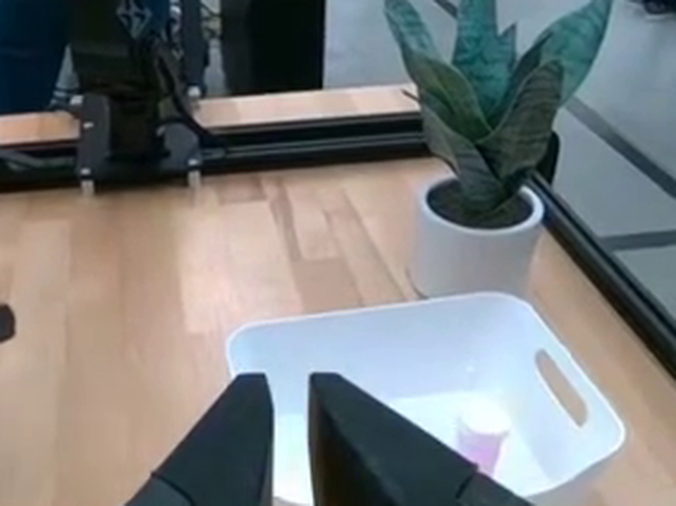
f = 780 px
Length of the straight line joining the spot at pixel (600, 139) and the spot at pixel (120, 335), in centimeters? approx 255.3 centimeters
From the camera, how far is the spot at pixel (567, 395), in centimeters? Roughly 51.1 centimeters from the viewpoint.
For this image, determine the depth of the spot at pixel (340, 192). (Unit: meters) I'd estimate 0.770 meters.
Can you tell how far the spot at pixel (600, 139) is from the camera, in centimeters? It's roughly 285.2 centimeters from the lens.
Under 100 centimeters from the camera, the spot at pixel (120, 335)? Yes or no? yes
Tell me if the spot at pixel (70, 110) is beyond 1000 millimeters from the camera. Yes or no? no
